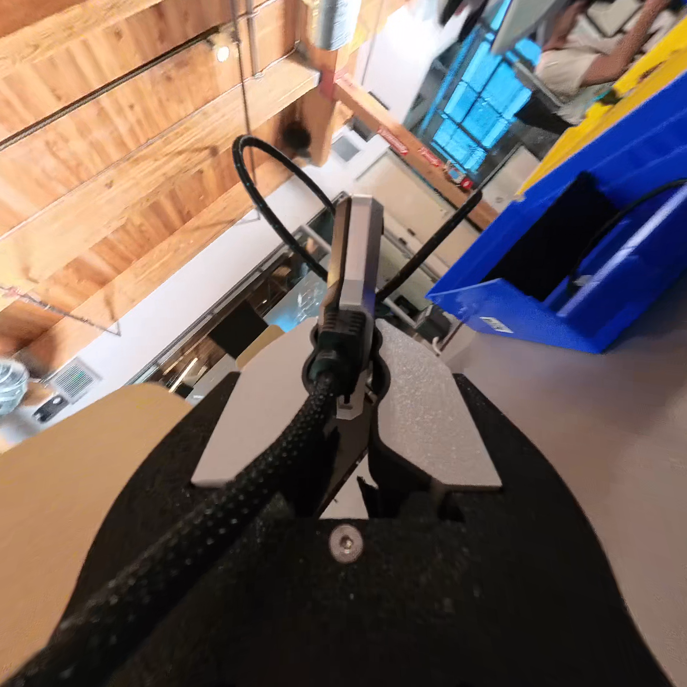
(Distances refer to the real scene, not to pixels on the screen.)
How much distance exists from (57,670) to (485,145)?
20.210 feet

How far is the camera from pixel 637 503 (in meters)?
0.14

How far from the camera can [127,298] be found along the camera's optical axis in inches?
140.88

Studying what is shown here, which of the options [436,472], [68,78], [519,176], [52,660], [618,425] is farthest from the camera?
[519,176]

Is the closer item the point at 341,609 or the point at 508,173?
the point at 341,609

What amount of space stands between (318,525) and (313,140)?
524.1 centimetres

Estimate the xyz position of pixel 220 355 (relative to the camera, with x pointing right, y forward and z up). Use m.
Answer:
(-1.768, 4.147, -0.172)

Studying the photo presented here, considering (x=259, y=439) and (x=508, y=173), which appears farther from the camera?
(x=508, y=173)

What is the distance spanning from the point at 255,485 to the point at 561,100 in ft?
7.38

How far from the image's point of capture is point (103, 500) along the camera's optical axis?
34.3 centimetres

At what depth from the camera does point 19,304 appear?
2.83m

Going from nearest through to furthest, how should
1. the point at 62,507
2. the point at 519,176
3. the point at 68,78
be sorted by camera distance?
1. the point at 62,507
2. the point at 68,78
3. the point at 519,176

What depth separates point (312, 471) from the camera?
0.239ft

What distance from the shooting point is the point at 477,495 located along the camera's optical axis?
61 millimetres

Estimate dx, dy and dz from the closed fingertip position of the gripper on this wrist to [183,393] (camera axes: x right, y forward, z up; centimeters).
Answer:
(-86.1, 140.8, -27.8)

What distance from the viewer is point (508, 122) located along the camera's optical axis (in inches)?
174.29

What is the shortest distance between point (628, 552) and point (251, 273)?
432.0 centimetres

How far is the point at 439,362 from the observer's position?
9.9 cm

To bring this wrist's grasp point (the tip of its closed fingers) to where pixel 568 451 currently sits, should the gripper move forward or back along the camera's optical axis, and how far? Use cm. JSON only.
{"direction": "forward", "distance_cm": 5.0}

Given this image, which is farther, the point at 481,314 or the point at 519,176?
the point at 519,176

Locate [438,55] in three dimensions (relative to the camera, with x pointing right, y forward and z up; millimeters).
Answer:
(1376, 4175, 4175)

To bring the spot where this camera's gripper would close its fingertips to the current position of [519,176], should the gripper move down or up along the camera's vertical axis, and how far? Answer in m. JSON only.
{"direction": "up", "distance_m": 2.210}

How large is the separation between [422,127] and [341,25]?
3.06 metres

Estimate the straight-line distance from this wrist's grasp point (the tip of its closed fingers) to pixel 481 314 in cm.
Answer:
28.0

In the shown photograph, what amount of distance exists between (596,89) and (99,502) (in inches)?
94.76

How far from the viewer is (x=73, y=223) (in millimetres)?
2469

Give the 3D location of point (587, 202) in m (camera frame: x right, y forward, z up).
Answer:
(0.287, 0.340, 0.166)
